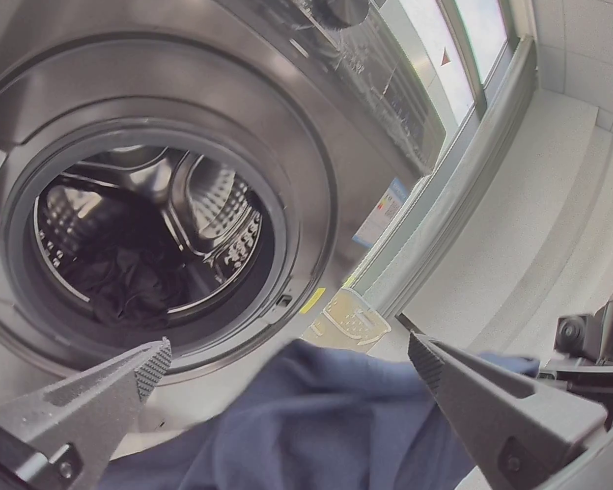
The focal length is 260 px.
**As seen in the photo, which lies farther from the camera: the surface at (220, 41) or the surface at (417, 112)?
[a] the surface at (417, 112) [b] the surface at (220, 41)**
[a]

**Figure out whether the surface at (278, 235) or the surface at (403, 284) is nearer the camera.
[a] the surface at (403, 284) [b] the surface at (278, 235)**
[b]

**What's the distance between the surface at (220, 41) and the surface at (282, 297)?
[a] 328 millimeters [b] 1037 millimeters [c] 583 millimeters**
[a]

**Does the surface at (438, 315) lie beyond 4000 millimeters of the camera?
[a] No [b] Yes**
[a]

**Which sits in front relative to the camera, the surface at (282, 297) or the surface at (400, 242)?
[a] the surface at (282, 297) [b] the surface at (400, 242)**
[a]

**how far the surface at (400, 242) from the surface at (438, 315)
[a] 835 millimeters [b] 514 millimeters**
[a]

